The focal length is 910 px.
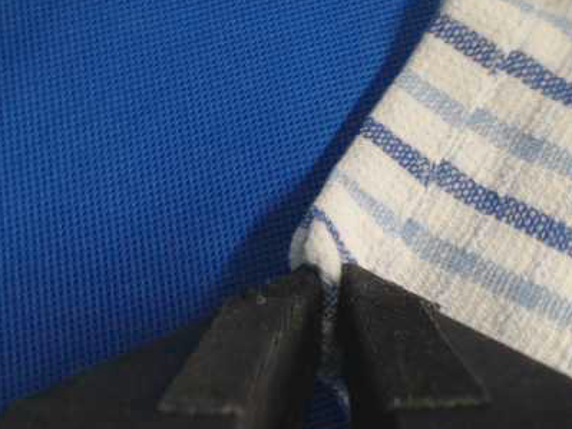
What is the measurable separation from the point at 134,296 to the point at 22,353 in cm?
2.3

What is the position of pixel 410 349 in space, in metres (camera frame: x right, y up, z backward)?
(0.015, -0.016, -0.106)

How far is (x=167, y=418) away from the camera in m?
0.088

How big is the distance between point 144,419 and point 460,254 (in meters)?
0.087

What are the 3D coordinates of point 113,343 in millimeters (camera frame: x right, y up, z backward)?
(-32, -24, -170)

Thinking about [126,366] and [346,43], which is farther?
[346,43]

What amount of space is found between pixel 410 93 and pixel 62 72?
72 mm

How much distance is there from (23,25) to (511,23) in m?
0.101

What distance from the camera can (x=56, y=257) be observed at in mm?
177

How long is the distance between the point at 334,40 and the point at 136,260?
0.200 ft

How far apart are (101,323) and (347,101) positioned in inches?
2.57

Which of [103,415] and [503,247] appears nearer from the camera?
[103,415]

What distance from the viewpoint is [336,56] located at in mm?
189

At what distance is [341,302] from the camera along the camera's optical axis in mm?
147

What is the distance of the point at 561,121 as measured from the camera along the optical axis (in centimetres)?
17.0

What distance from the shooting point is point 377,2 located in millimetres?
194

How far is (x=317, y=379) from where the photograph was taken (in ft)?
0.488

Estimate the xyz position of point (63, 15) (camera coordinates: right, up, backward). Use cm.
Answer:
(-4.7, 4.2, -19.7)

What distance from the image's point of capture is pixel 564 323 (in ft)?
0.510

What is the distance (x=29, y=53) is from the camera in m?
0.194

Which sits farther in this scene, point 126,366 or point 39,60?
point 39,60
